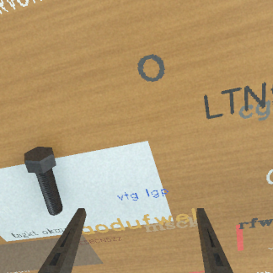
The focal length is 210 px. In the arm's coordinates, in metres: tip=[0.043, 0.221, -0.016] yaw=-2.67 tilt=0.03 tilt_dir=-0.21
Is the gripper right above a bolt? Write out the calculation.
Bolt: pixel (46, 180)
Where the gripper would land: (146, 158)
Error right in the image ≈ -0.074 m
Error up in the image ≈ -0.011 m
Image right, in the arm's axes = (cos(yaw), sin(yaw)) = (cos(-2.67), sin(-2.67)) = (-0.891, -0.454)
Image up, in the arm's axes = (-sin(yaw), cos(yaw)) = (0.454, -0.891)
Move = error right · image right + error up · image up = -0.074 · (-0.891, -0.454) + (-0.011) · (0.454, -0.891) = (0.061, 0.043) m
New position = tip + move = (0.043, 0.221) + (0.061, 0.043) = (0.104, 0.264) m
Length of the move = √(0.061² + 0.043²) = 0.075 m
Lined up (within 0.02 m)? 0.075 ≥ 0.02, so no
